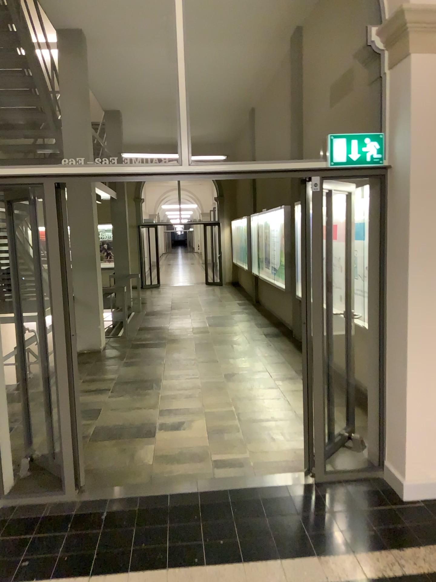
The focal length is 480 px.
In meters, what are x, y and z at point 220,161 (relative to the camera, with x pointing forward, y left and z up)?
(3.08, -0.02, 0.79)

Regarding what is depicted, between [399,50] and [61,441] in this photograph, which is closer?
[399,50]

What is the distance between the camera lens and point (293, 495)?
3.19 metres

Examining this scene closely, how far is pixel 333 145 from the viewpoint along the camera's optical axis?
309 cm

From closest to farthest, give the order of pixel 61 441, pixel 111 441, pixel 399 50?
pixel 399 50 → pixel 61 441 → pixel 111 441

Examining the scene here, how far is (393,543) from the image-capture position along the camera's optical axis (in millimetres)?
2666

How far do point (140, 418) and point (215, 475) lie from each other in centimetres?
130

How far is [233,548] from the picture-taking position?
8.77ft

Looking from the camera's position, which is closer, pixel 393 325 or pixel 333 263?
pixel 393 325

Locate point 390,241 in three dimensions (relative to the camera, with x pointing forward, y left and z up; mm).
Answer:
(3117, -1124, 282)

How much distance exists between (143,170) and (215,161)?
0.47 metres

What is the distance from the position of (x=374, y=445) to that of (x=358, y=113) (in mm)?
2508

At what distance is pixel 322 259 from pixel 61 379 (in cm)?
200

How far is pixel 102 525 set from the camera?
2920 millimetres

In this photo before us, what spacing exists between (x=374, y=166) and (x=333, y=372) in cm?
159

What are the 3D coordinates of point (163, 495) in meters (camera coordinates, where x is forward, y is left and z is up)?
(3.24, 0.36, -1.42)

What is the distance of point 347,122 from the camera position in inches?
149

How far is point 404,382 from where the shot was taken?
3051 millimetres

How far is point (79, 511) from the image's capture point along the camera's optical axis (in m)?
3.07

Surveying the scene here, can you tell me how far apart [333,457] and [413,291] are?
146cm

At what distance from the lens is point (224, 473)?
3537 millimetres

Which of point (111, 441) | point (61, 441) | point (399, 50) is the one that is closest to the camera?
point (399, 50)
